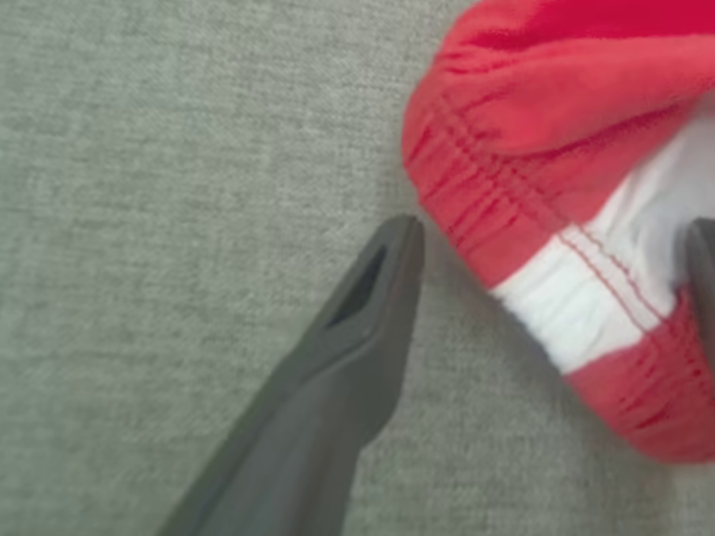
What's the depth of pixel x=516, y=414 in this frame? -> 10.3 cm
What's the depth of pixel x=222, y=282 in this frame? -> 10.8 cm
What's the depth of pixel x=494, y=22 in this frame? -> 9.4 cm
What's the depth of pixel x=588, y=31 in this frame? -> 9.5 cm
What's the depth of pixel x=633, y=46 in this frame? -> 8.5 cm
